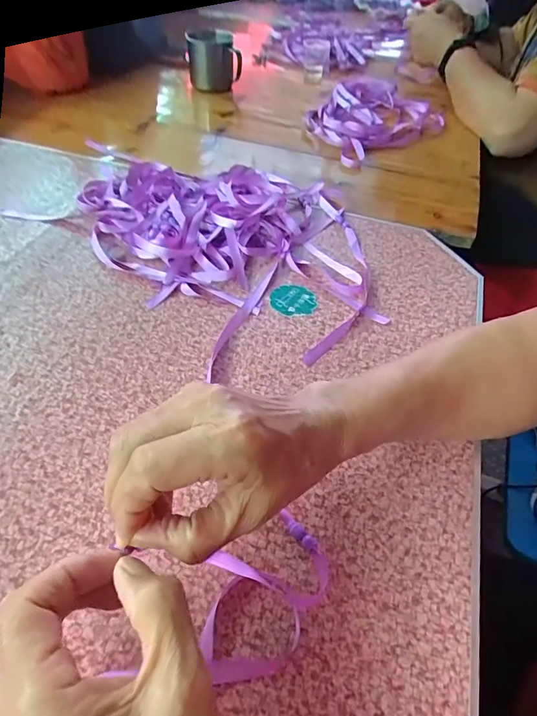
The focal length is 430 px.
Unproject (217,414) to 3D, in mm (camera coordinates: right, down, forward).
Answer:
(-24, 26, 197)

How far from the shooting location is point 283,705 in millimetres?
223

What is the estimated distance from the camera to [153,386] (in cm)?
34.9

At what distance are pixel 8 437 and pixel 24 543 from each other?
0.268 ft

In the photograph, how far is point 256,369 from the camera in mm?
365

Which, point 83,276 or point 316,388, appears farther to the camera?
point 83,276

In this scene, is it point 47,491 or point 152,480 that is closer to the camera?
point 152,480

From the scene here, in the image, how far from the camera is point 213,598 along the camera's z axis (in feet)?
0.830

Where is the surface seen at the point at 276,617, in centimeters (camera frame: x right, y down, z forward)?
(0.5, 15.2, 24.9)

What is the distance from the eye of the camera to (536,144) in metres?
0.667

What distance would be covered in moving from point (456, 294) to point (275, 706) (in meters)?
0.378

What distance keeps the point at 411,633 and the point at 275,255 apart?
0.357 metres

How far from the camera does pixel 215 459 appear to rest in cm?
18.7

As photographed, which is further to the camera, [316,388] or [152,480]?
[316,388]

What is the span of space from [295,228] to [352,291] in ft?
0.385

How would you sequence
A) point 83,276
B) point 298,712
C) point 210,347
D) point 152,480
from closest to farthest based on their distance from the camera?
point 152,480
point 298,712
point 210,347
point 83,276

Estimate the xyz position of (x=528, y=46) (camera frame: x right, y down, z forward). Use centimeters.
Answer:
(45.5, -54.4, 74.4)

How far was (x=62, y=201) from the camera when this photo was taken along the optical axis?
0.513 metres

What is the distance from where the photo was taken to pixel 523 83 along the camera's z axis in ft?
2.053

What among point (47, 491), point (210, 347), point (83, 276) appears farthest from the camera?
point (83, 276)

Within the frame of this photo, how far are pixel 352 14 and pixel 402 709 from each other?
1863 millimetres

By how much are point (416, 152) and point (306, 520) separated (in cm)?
59.6

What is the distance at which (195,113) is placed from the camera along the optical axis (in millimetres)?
797
